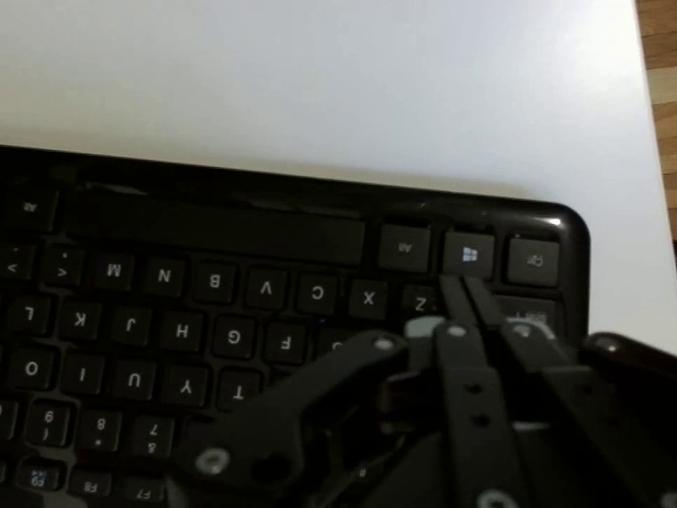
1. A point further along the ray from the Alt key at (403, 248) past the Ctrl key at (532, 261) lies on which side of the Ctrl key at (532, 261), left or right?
right
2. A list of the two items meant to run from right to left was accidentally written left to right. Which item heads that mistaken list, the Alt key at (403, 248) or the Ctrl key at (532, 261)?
the Alt key
